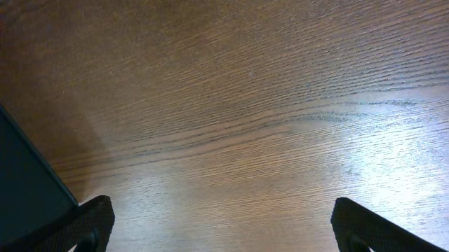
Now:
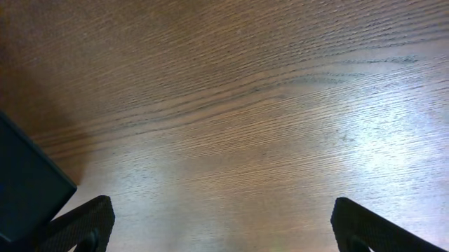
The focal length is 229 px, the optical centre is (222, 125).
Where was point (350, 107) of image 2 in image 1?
[354, 143]
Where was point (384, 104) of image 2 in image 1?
[386, 142]
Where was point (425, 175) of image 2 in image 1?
[432, 210]
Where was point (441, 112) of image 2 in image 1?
[442, 151]
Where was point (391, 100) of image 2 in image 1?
[393, 138]
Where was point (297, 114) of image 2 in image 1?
[304, 148]
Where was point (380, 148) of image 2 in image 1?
[385, 183]
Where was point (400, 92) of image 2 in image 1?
[401, 131]
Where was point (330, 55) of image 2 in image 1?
[335, 96]
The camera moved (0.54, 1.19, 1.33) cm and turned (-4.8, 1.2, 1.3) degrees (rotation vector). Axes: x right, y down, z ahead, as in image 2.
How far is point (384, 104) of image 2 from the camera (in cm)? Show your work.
In image 1: (386, 142)
Lens distortion: small
With the camera's turn undone = (386, 142) rotated by (4.8, -1.2, -1.3) degrees = (379, 119)
Disparity in y = 119 − 104 = 15 px
Pixels from centre = 119 − 125 = -6 px
Depth = (focal length × move down − pixels from centre × move ahead) / disparity = (229 × 1.19 − (-6) × 1.33) / 15 = (272.51 − (-7.98)) / 15 = 280.49 / 15 = 18.7 cm
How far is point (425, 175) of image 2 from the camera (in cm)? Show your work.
In image 1: (432, 210)
Lens distortion: small
With the camera's turn undone = (432, 210) rotated by (4.8, -1.2, -1.3) degrees = (420, 183)
Disparity in y = 183 − 175 = 8 px, too small to triangulate
Depth ≈ 21.5 cm
